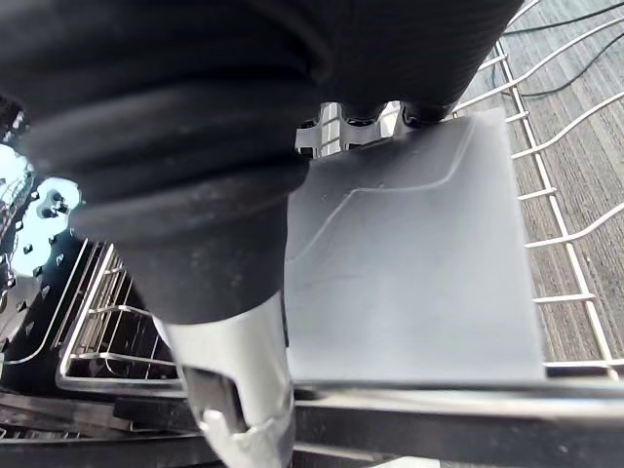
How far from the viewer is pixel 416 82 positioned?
78 mm

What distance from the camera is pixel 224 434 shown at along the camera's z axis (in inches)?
2.59

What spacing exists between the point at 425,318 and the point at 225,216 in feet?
0.253

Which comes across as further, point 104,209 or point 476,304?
point 476,304

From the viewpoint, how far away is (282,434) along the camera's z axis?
2.81 inches

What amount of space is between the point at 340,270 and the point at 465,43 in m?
0.078

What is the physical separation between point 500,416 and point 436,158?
0.088 m

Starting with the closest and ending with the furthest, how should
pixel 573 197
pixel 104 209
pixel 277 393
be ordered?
pixel 104 209 < pixel 277 393 < pixel 573 197

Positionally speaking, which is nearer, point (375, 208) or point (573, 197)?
point (375, 208)

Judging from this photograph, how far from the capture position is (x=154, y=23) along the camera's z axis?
38 mm

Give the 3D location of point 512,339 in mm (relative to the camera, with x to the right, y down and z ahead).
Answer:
(55, 25, 79)

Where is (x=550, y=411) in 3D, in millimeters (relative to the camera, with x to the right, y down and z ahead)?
(51, 34, 61)

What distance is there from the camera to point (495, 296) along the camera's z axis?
88 millimetres

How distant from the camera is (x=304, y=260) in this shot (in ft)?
0.399

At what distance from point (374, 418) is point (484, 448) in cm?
2.5

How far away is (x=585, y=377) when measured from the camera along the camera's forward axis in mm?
64

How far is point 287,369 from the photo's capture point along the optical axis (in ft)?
0.236

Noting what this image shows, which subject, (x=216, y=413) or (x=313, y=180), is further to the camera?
(x=313, y=180)

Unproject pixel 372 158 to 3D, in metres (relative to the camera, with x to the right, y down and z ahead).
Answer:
(0.028, -0.036, 0.123)

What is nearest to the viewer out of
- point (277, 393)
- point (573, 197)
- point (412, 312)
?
point (277, 393)

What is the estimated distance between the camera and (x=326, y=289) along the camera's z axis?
11.7cm

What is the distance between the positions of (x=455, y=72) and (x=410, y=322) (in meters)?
0.074
